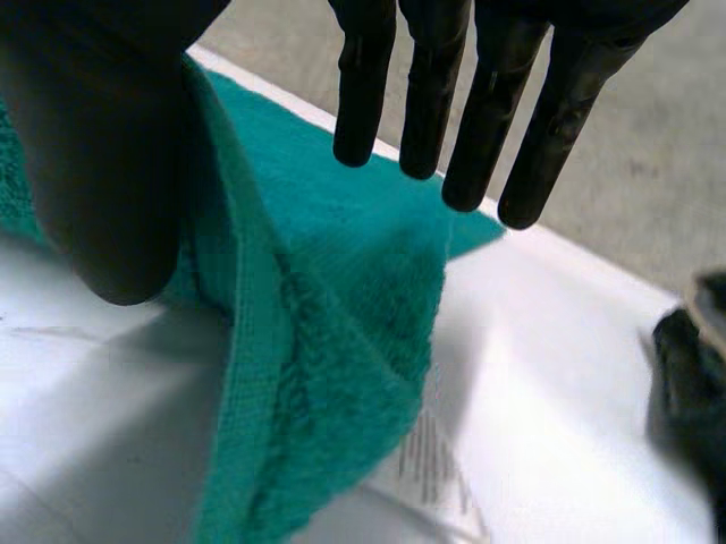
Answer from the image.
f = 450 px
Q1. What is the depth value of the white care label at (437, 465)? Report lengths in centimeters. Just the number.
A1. 13.1

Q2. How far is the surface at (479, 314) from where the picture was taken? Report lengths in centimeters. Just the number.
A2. 23.3

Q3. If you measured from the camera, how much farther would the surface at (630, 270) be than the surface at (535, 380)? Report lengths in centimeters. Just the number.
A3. 33.2

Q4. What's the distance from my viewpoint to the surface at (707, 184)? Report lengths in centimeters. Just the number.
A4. 47.8

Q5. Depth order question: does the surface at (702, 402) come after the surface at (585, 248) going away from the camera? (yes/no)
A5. no

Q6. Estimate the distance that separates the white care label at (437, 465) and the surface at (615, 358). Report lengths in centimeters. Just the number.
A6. 18.0

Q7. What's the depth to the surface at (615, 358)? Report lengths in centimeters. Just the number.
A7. 25.9

